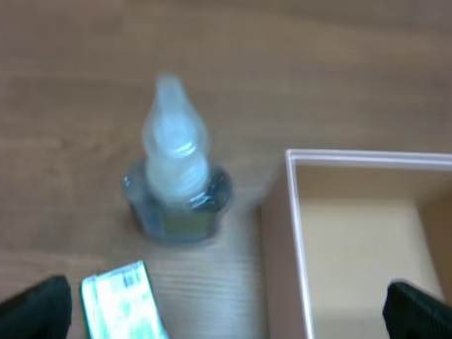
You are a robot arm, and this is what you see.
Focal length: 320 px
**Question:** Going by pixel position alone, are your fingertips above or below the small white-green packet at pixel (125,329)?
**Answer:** The fingertips appear above the small white-green packet at pixel (125,329) in the picture.

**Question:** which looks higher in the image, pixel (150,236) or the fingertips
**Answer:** In the image, pixel (150,236) appears higher than the fingertips.

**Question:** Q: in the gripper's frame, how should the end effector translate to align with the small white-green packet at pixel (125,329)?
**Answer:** The in-plane displacement between the gripper axis and the small white-green packet at pixel (125,329) amounts to 8.2 cm left and 14.4 cm down.

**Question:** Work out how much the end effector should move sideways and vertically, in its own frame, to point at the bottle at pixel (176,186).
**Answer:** The alignment correction needed for the bottle at pixel (176,186) in the tool frame is 3.5 cm left and 2.2 cm down.

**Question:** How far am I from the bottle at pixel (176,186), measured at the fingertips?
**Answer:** The gap between the jaw tips and the bottle at pixel (176,186) is about 11.9 cm.

